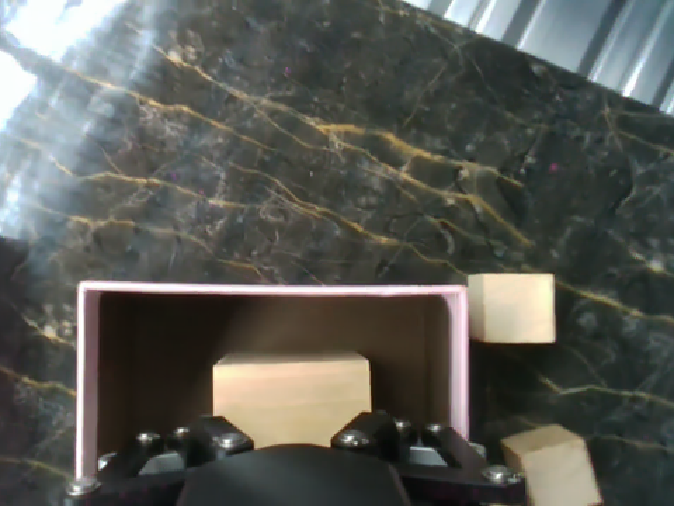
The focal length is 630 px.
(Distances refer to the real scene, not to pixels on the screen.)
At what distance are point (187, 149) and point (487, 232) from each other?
0.502ft

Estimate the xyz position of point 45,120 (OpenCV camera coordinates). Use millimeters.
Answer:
(-143, -65, 305)

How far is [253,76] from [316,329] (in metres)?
0.13

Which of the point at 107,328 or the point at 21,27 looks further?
the point at 21,27

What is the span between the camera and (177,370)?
0.987 feet

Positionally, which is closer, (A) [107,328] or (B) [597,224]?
(A) [107,328]

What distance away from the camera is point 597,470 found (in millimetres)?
313

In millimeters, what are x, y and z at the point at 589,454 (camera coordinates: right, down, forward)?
(120, 96, 313)

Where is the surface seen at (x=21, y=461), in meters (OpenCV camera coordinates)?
(-0.152, 0.100, 0.300)

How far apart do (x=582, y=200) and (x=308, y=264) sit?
0.14m

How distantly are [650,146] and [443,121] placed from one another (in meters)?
0.10

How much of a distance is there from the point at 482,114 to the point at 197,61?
0.14 m

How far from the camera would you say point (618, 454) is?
314mm

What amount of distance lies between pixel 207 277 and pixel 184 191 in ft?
0.14

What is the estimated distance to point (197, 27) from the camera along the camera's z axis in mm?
311

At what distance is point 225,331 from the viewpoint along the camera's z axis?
30.3 centimetres

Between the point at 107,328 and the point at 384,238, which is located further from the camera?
the point at 384,238

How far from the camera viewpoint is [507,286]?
0.29 m

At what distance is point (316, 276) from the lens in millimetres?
310

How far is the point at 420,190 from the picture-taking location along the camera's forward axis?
1.031ft

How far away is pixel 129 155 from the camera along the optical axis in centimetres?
30.7
